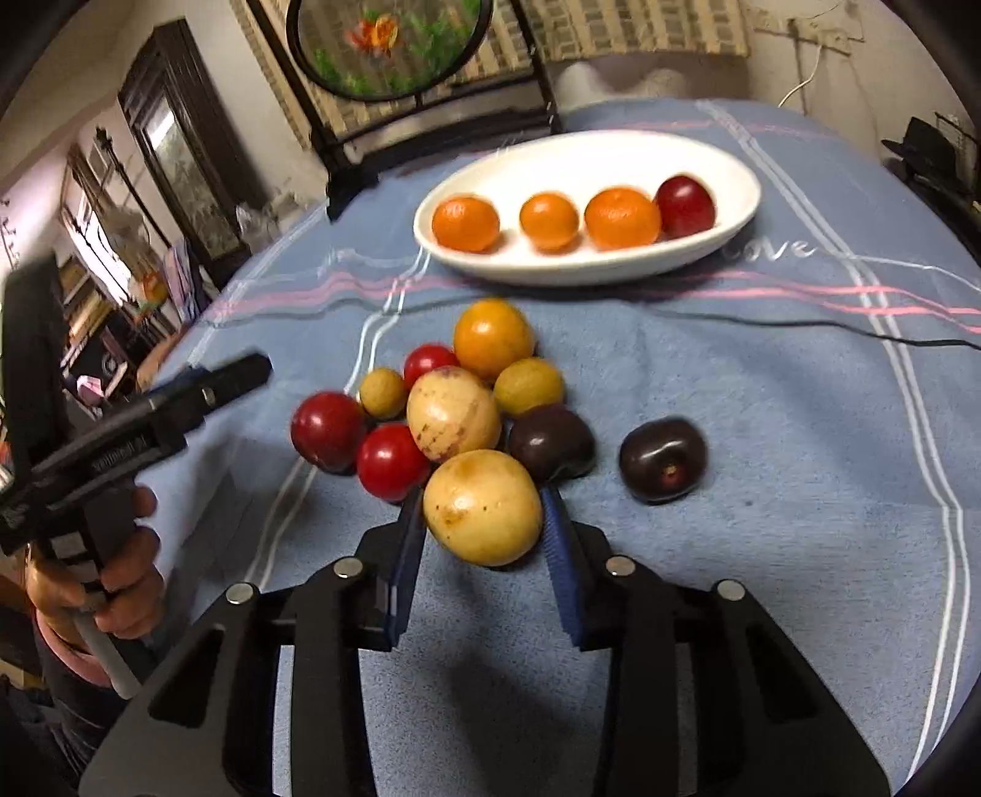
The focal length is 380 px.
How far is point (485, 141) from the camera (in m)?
0.469
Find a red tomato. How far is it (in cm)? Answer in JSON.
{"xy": [393, 466], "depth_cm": 14.0}
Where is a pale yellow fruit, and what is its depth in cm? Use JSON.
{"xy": [482, 504], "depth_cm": 10.1}
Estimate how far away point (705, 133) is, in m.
0.286
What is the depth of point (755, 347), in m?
0.136
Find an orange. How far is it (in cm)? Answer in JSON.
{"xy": [621, 217], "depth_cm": 17.3}
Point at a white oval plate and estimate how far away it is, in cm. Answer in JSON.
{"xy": [577, 164], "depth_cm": 29.6}
